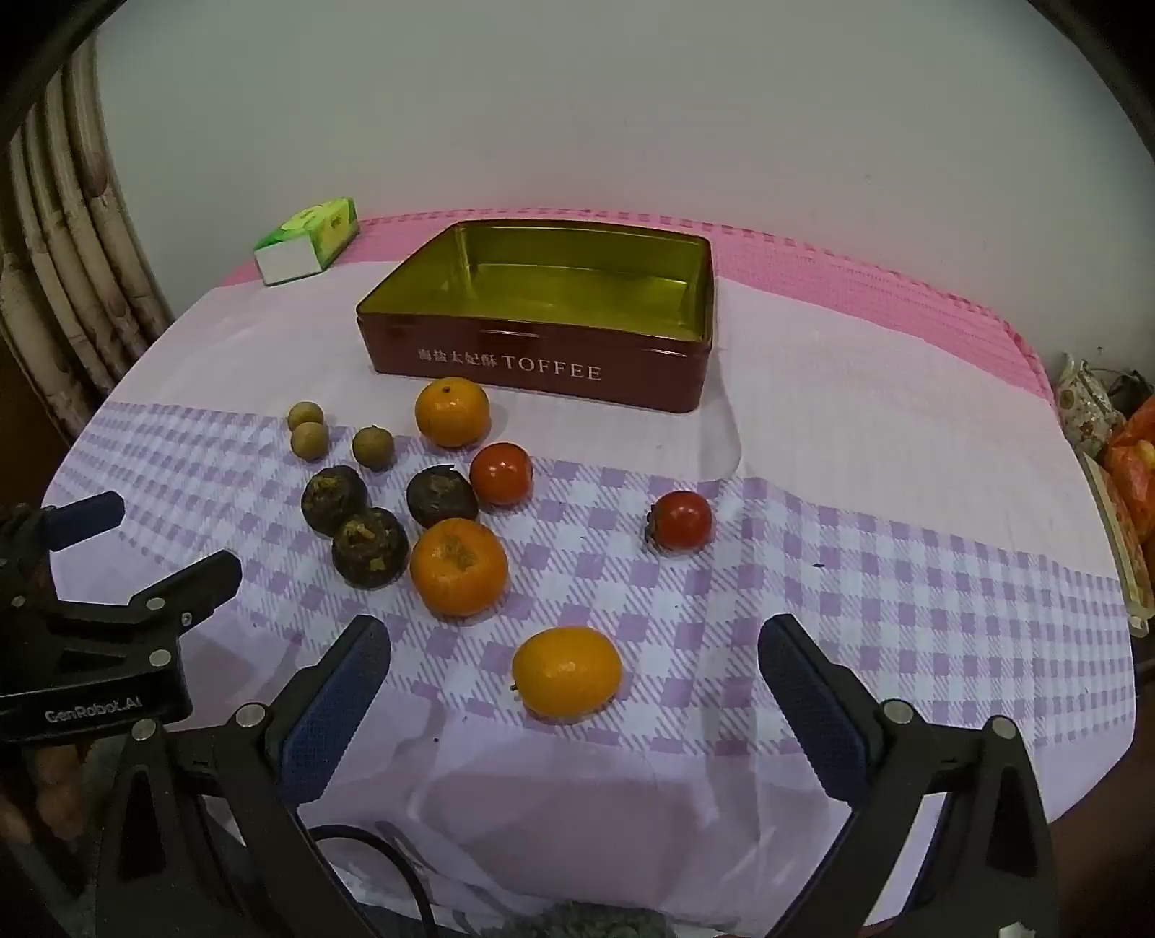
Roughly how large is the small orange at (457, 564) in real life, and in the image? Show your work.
True size: about 4.1 cm
Opposite edges: (433, 525), (484, 608)
Size in pixels = sqrt((484 - 433)^2 + (608 - 525)^2) = 97 px
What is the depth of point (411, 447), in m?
0.250
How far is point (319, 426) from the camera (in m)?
0.241
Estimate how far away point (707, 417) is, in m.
0.259
